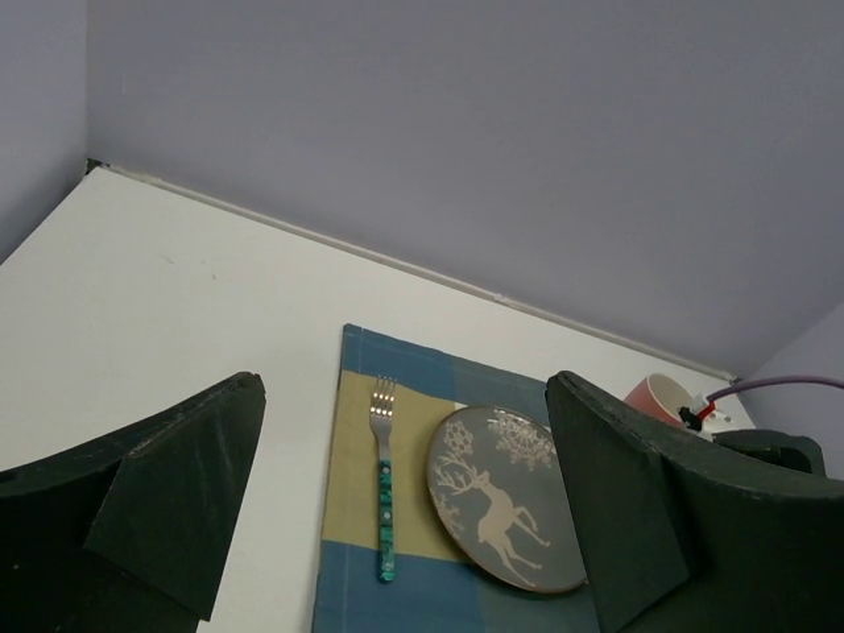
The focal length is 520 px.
Prompt: Is the placemat at (438, 592) within a radius of 20 centimeters around the gripper fingertips?
Response: No.

Prompt: Is the plate at (496, 488) located on the left relative to the gripper in this image?
Response: No.

Prompt: How far ahead of the fingertips, along the approach axis, is the plate at (496, 488)?
Response: Approx. 12.6 centimeters.

